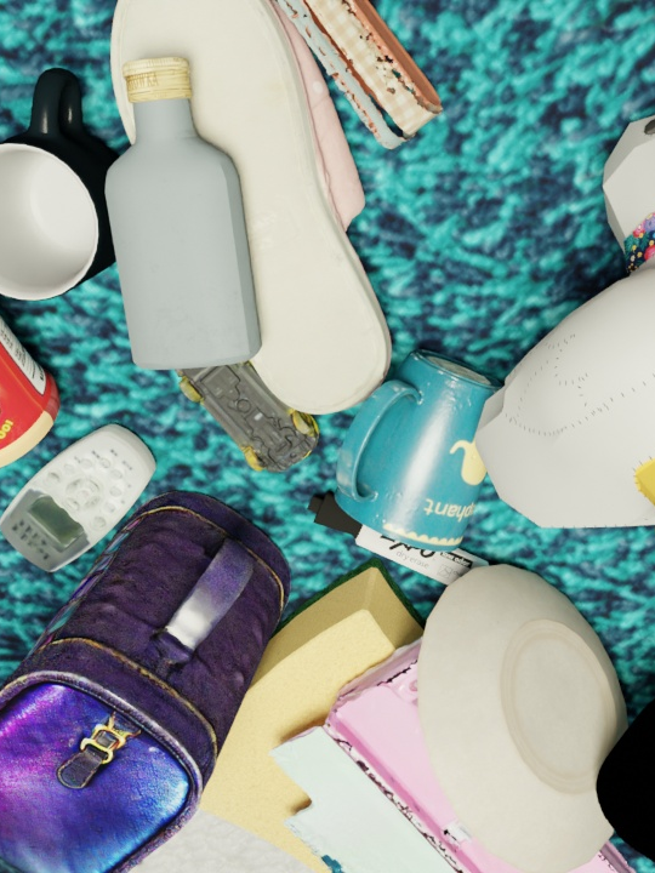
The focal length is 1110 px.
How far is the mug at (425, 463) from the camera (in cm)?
66.7
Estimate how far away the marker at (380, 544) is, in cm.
73.3
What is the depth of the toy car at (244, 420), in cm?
70.4
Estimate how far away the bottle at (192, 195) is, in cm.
60.4
